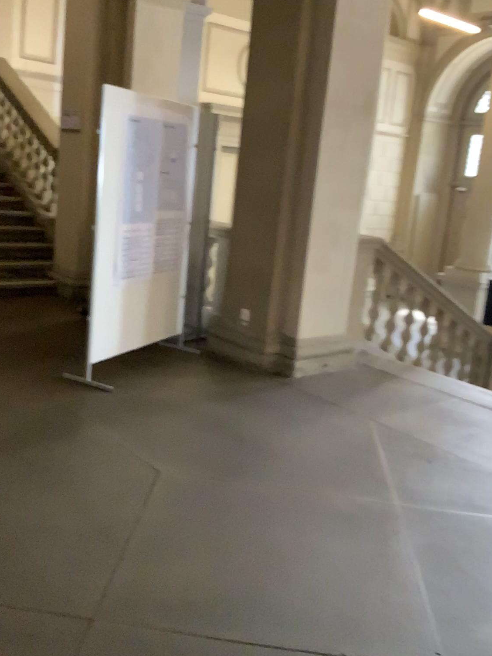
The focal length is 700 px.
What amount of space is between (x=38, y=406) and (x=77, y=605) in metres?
1.96

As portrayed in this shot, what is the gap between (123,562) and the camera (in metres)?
2.67

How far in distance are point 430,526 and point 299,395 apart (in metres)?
1.79

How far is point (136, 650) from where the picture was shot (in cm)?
221

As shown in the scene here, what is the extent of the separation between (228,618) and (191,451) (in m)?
1.41

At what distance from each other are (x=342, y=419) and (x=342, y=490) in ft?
3.44

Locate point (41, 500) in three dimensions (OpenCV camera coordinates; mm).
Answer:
(-887, 747, 3053)

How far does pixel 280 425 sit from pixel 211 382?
0.88m

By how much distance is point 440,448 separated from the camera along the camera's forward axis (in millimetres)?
4149

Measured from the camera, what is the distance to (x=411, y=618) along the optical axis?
2.53 metres

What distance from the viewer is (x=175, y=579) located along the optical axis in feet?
8.53

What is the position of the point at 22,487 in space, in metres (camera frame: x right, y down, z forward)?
(-1.00, 0.71, 3.15)

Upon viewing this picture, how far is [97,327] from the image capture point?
471 centimetres

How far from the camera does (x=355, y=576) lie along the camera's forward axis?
2.76 meters

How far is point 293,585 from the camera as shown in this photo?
2649 mm

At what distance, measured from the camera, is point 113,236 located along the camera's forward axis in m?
4.56

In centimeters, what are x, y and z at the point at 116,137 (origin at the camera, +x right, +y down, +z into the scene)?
(-83, -123, 445)
